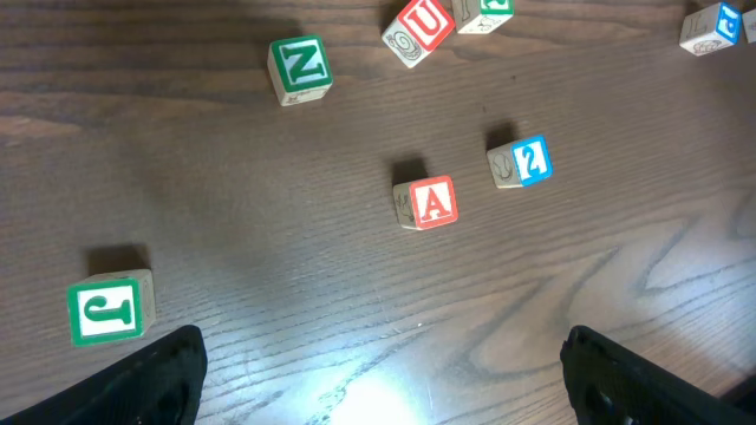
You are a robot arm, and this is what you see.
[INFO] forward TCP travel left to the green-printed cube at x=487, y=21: 8.9 inches
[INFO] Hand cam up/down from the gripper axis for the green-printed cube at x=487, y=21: up
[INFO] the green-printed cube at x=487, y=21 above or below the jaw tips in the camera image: above
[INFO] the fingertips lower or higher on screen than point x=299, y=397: higher
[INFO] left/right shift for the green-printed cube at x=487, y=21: right: 2.9 inches
